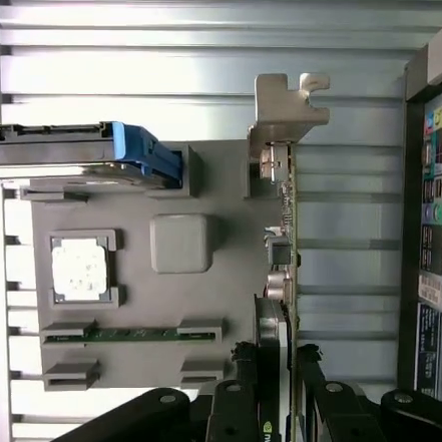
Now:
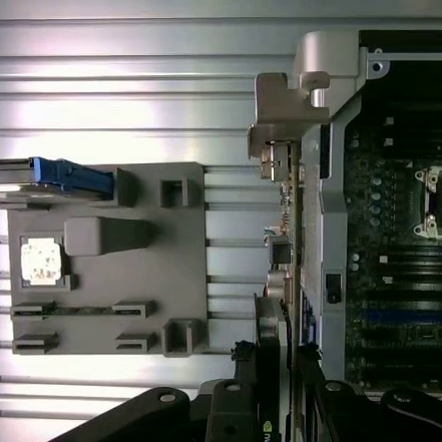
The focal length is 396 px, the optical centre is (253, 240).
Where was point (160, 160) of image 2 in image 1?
[234, 137]
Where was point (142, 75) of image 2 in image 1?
[210, 24]
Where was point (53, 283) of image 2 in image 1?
[96, 297]
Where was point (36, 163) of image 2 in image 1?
[117, 131]
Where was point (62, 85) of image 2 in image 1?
[102, 36]
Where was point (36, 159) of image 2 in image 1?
[117, 125]
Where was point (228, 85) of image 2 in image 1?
[324, 39]
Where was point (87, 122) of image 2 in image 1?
[136, 86]
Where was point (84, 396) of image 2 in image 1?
hidden
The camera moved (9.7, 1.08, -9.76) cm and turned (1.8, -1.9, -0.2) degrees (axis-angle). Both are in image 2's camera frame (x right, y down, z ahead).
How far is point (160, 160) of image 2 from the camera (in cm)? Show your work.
In image 1: (234, 137)
Lens distortion: small
With the camera's turn undone = (234, 137) rotated by (-1.8, 1.9, 0.2) degrees = (248, 150)
Parallax in x = 248 − 160 = 88 px
Pixels from centre = 248 − 253 = -5 px
Depth = (focal length × move right − pixels from centre × move ahead) / parallax = (396 × 9.7 − (-5) × (-9.76)) / 88 = (3841.2 − 48.8) / 88 = 3792.4 / 88 = 43.1 cm
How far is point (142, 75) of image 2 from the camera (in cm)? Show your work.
In image 1: (210, 24)
Lens distortion: small
With the camera's turn undone = (210, 24) rotated by (-1.8, 1.9, 0.2) degrees = (225, 40)
Parallax in x = 225 − 142 = 83 px
Pixels from centre = 225 − 253 = -28 px
Depth = (focal length × move right − pixels from centre × move ahead) / parallax = (396 × 9.7 − (-28) × (-9.76)) / 83 = (3841.2 − 273.28) / 83 = 3567.92 / 83 = 43.0 cm
